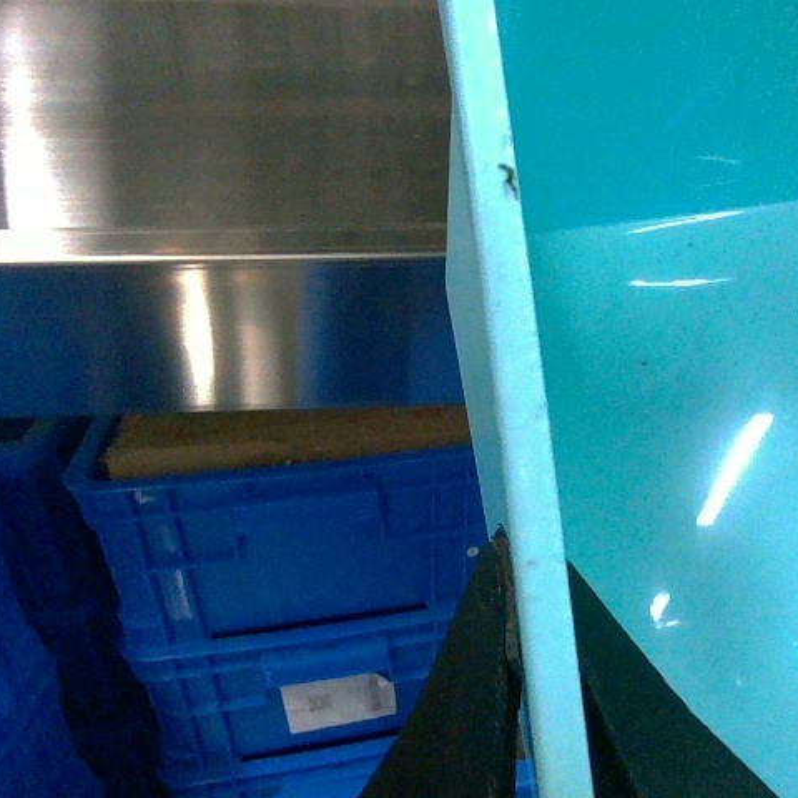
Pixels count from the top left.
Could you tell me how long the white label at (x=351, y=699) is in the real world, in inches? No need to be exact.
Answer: It's about 3 inches long.
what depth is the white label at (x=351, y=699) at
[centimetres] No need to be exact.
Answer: Looks like 55 centimetres.
